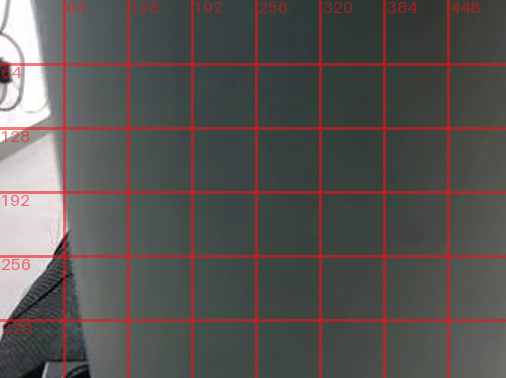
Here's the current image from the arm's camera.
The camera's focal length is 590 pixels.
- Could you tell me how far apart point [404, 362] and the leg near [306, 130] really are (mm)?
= 23
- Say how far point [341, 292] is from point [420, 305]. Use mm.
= 7
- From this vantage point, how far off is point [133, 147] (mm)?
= 47
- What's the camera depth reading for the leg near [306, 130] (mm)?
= 44
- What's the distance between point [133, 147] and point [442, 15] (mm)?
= 25
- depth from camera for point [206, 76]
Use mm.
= 43
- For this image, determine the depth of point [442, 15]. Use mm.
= 40
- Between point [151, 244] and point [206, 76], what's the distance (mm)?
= 16
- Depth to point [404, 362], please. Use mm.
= 54
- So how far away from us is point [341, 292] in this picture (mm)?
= 50
